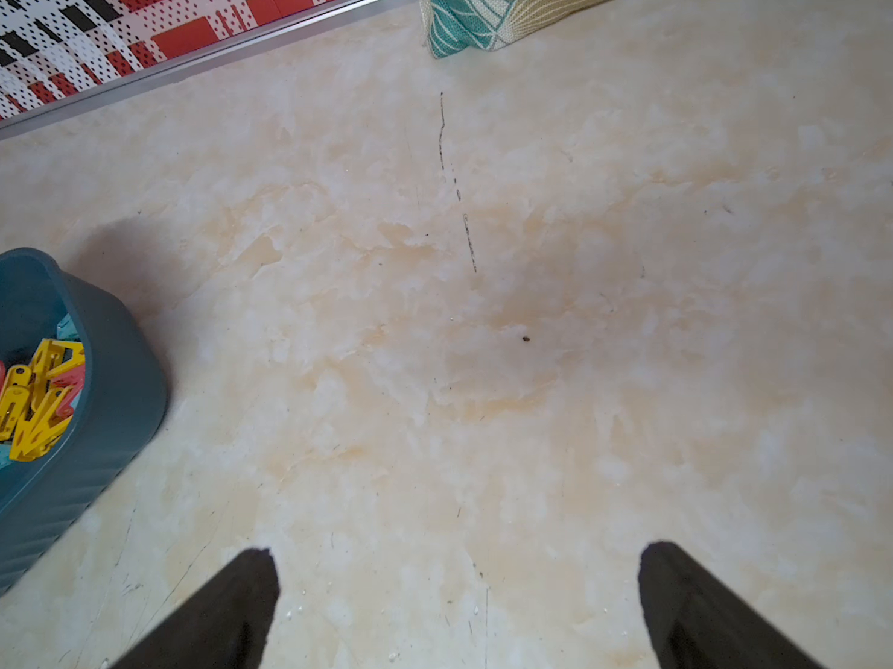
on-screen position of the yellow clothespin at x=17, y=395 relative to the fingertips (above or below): above
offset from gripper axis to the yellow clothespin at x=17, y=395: left 335 mm, then down 80 mm
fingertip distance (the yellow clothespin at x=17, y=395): 397 mm
